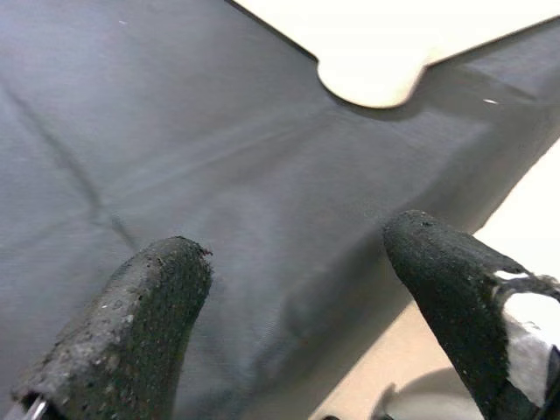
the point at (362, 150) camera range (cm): 19.5
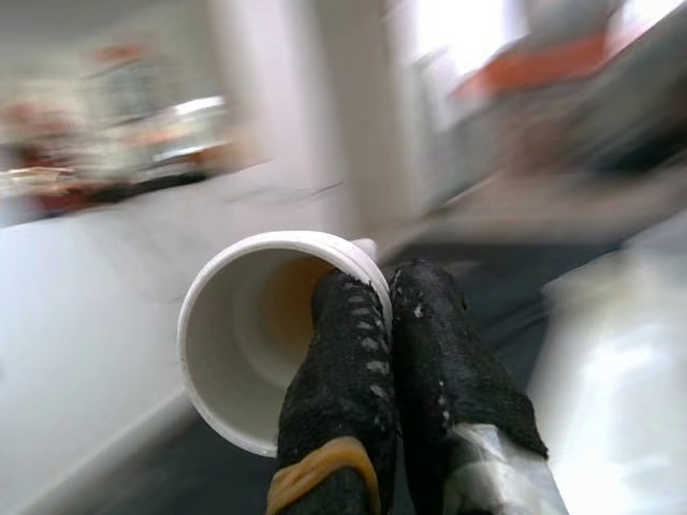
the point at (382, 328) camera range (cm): 6.9
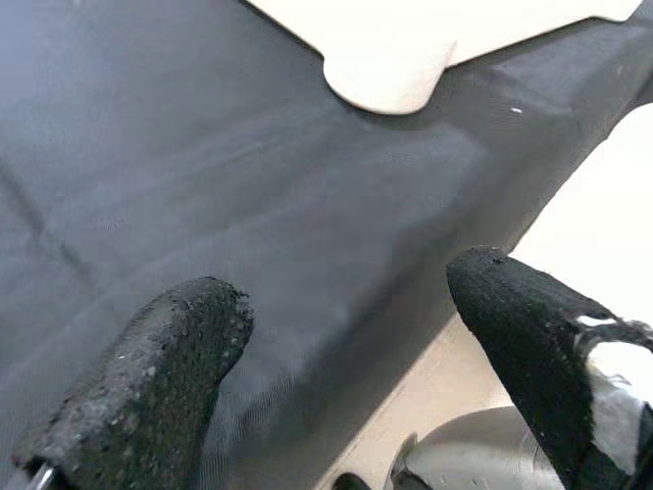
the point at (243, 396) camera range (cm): 10.7
